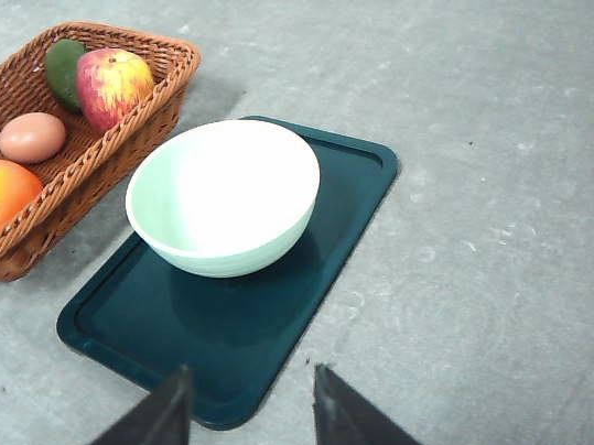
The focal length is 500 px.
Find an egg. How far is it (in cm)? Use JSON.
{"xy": [32, 138], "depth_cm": 44.3}
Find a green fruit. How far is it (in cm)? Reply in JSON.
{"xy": [63, 54], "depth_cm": 48.0}
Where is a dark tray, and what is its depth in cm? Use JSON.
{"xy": [144, 318], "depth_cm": 35.0}
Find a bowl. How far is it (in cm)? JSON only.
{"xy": [220, 201], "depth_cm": 39.5}
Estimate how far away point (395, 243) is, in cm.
36.4
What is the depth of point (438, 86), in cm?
46.8
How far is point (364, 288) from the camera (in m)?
0.34
